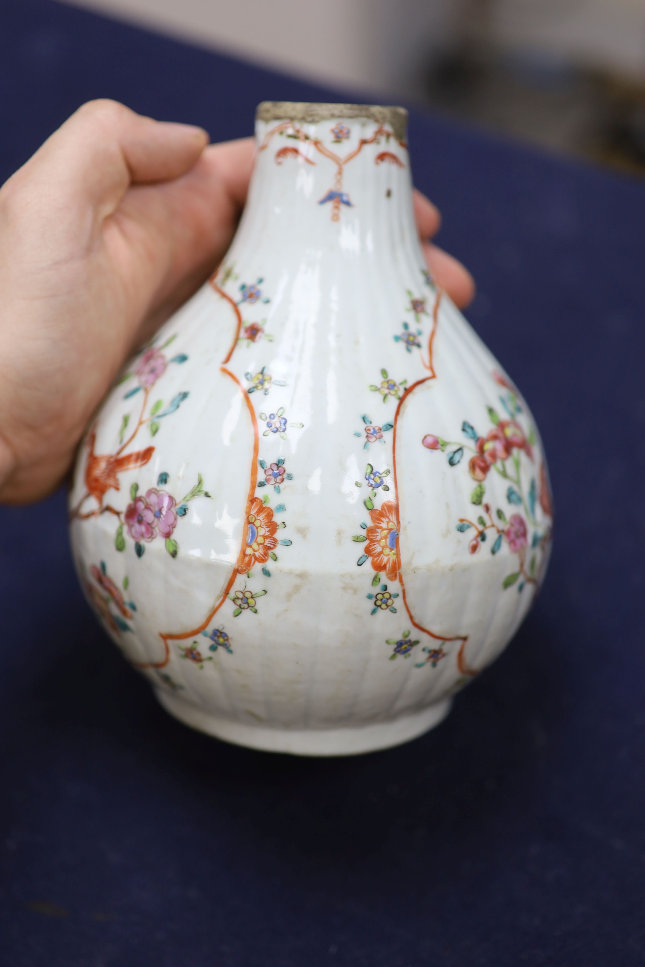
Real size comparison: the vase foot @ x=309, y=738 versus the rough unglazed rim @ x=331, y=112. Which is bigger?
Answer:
vase foot
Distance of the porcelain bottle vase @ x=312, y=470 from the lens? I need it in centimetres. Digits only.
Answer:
36.7
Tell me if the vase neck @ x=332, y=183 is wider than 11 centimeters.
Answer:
No
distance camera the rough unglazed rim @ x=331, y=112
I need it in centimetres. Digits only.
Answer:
39.0
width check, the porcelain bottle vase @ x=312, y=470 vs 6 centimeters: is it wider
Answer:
Yes
